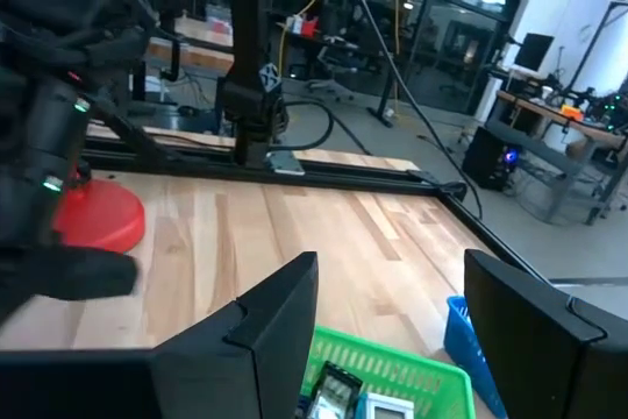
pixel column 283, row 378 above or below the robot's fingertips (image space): below
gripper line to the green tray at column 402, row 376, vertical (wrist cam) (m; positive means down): 0.174
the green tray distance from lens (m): 0.297
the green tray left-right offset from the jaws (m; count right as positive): 0.020
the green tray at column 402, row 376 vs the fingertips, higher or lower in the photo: lower
